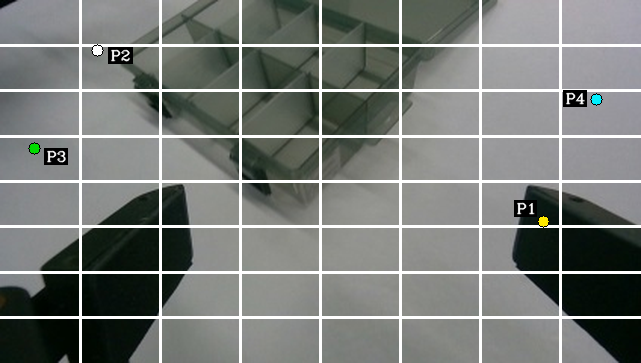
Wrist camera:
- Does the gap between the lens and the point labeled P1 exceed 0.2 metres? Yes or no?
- No
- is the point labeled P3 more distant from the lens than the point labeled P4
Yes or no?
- Yes
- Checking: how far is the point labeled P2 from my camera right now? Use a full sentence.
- The point labeled P2 appears at a camera distance of 0.335 metres.
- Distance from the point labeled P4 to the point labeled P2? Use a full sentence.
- From the point labeled P2 to the point labeled P4 it is 0.441 metres.
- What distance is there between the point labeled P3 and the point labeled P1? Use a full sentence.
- The real-world distance between the point labeled P3 and the point labeled P1 is approximately 0.349 metres.
